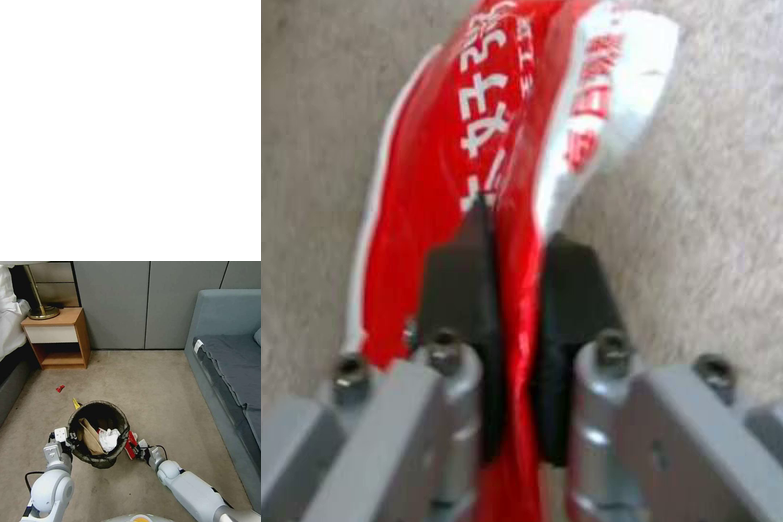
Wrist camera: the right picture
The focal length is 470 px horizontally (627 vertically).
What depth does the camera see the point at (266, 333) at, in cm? 14.5 cm
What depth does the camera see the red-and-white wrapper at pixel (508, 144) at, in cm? 12.8 cm
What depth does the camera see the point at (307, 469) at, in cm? 6.9 cm
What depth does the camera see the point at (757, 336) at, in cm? 14.8 cm
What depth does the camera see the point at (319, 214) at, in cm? 16.4 cm
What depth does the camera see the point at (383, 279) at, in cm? 14.6 cm
